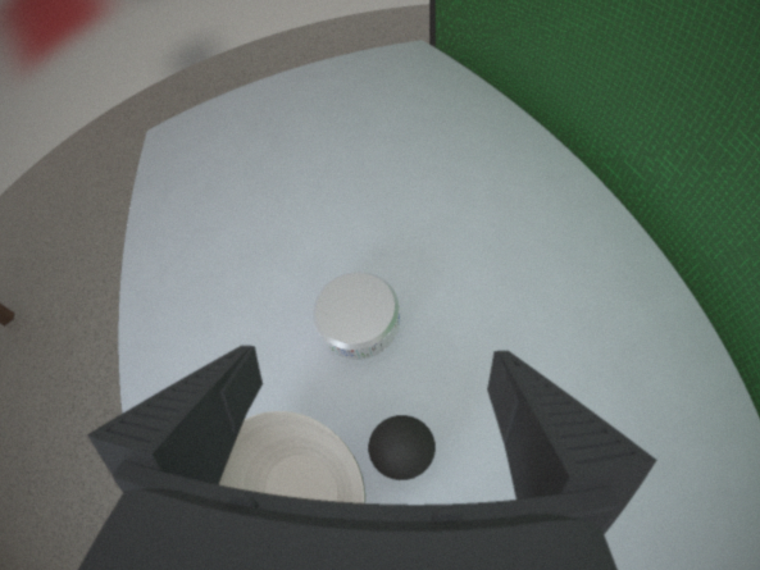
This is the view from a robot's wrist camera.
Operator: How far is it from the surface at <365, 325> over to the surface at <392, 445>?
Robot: approximately 11.6 centimeters
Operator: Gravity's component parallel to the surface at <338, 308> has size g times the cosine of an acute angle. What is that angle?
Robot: approximately 90°
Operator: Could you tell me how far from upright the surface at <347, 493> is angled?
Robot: approximately 48°
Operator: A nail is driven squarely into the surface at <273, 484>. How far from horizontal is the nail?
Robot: approximately 89°
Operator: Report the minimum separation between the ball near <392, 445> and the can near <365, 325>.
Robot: approximately 6.8 centimeters
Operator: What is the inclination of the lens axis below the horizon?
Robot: approximately 58°
